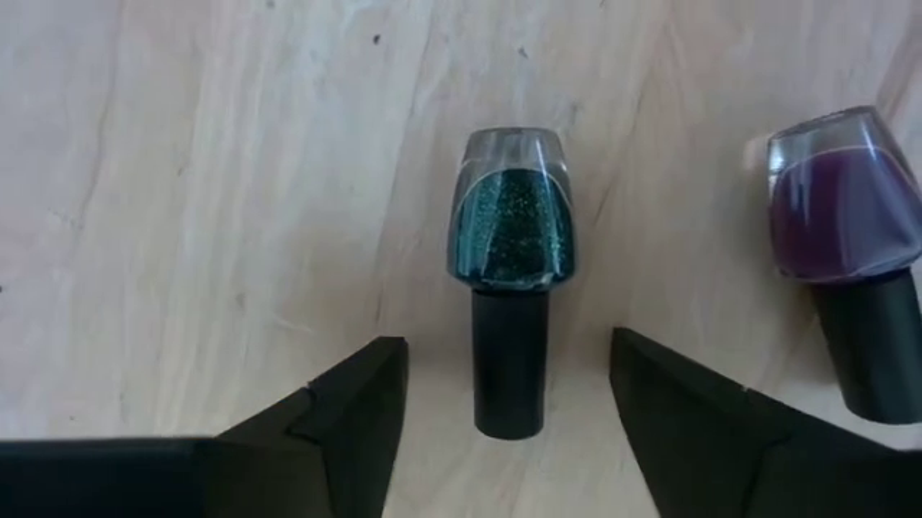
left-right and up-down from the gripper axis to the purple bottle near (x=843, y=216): right by 6.4 cm; up by 3.3 cm
